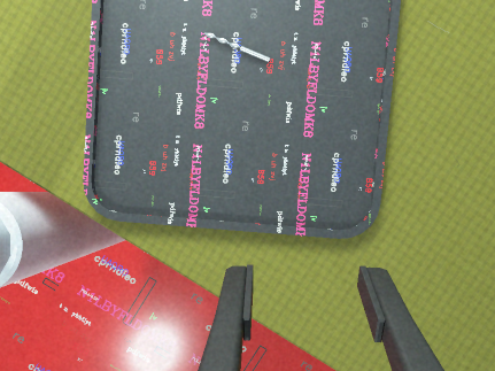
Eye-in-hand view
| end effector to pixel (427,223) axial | 10.2 in |
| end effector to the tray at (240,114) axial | 11.5 in |
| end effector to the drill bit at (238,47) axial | 12.2 in |
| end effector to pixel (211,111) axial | 11.5 in |
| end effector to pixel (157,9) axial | 12.8 in |
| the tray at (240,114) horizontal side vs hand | left |
